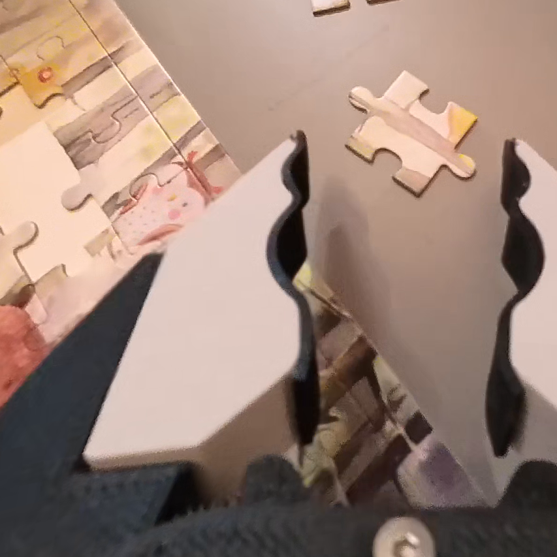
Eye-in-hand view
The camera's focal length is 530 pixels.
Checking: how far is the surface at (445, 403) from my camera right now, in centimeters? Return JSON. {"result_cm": 15.8}
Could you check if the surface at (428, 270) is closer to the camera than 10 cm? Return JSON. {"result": false}
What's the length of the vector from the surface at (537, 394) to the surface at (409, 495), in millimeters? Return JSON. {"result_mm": 105}
